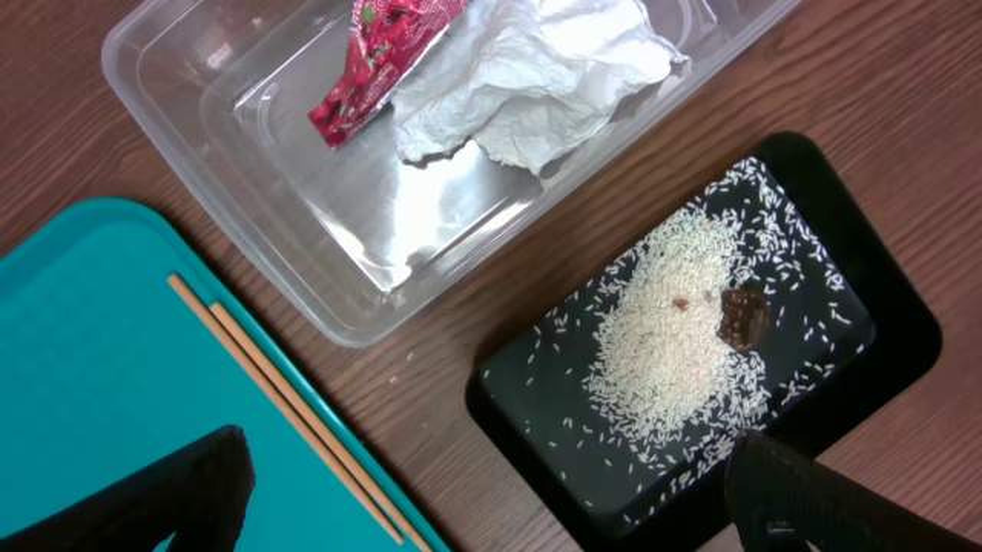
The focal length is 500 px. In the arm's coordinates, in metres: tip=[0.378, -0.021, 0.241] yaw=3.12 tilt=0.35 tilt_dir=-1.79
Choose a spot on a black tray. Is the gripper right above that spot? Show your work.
Black tray: pixel (895, 330)
Where the gripper would land: (463, 293)
Gap right in the picture ≈ 0.301 m
Gap up in the picture ≈ -0.026 m
Picture right, in the arm's axes = (cos(yaw), sin(yaw)) = (cos(3.12), sin(3.12)) = (-1.000, 0.022)
Picture up, in the arm's axes = (-sin(yaw), cos(yaw)) = (-0.022, -1.000)
Move = gap right × picture right + gap up × picture up = 0.301 × (-1.000, 0.022) + (-0.026) × (-0.022, -1.000) = (-0.300, 0.033) m
New position = tip + move = (0.378, -0.021) + (-0.300, 0.033) = (0.078, 0.012) m
Length of the move = √((-0.300)² + 0.033²) = 0.302 m
Lined up (within 0.02 m)? 0.302 ≥ 0.02, so no
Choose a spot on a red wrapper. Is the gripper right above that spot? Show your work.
Red wrapper: pixel (396, 25)
Where the gripper would land: (463, 293)
Gap right in the picture ≈ -0.039 m
Gap up in the picture ≈ 0.161 m
Picture right, in the arm's axes = (cos(yaw), sin(yaw)) = (cos(3.12), sin(3.12)) = (-1.000, 0.022)
Picture up, in the arm's axes = (-sin(yaw), cos(yaw)) = (-0.022, -1.000)
Move = gap right × picture right + gap up × picture up = -0.039 × (-1.000, 0.022) + 0.161 × (-0.022, -1.000) = (0.035, -0.162) m
New position = tip + move = (0.378, -0.021) + (0.035, -0.162) = (0.413, -0.183) m
Length of the move = √(0.035² + (-0.162)²) = 0.166 m
Lined up (within 0.02 m)? 0.166 ≥ 0.02, so no
